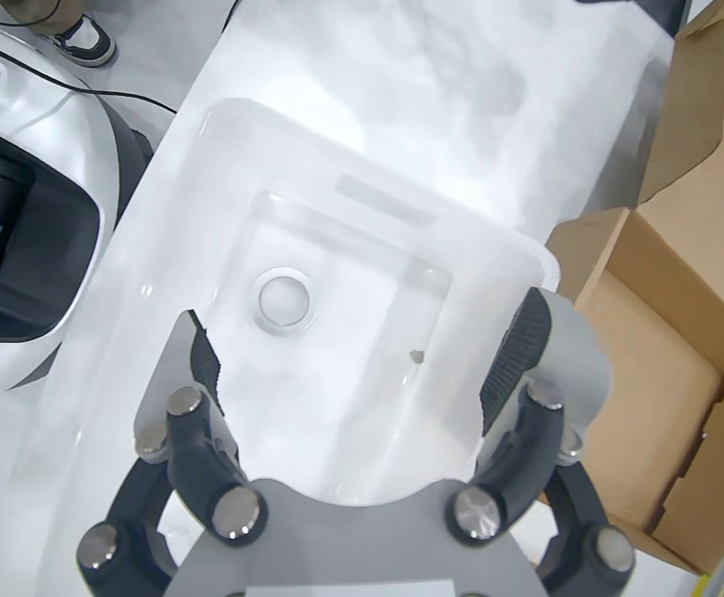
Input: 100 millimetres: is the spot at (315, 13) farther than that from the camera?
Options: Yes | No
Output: Yes
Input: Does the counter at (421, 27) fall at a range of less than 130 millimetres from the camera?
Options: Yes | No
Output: No
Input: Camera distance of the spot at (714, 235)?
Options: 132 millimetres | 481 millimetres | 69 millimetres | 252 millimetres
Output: 252 millimetres
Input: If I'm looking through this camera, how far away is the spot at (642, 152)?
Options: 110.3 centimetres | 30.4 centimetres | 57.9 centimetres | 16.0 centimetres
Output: 30.4 centimetres
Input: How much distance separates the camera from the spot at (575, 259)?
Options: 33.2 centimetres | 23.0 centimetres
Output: 23.0 centimetres
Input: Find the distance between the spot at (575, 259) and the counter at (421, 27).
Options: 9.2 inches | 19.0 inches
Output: 9.2 inches
